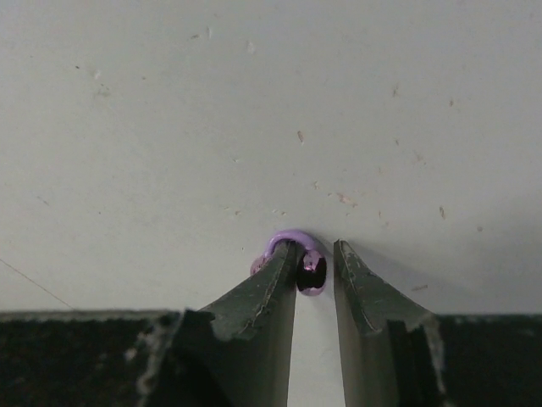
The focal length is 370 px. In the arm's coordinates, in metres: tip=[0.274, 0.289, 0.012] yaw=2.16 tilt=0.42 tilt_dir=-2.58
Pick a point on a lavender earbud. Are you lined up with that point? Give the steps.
Lavender earbud: pixel (313, 260)
Spot straight below the gripper: (314, 246)
Error right in the image ≈ -0.001 m
Error up in the image ≈ -0.003 m
Image right, in the arm's axes = (cos(yaw), sin(yaw)) = (cos(2.16), sin(2.16)) = (-0.556, 0.831)
Image up, in the arm's axes = (-sin(yaw), cos(yaw)) = (-0.831, -0.556)
Move = error right · image right + error up · image up = -0.001 · (-0.556, 0.831) + (-0.003) · (-0.831, -0.556) = (0.003, 0.001) m
New position = tip + move = (0.274, 0.289) + (0.003, 0.001) = (0.277, 0.290) m
Distance to move = √(0.003² + 0.001²) = 0.003 m
Lined up (within 0.02 m)? 0.003 < 0.02, so yes
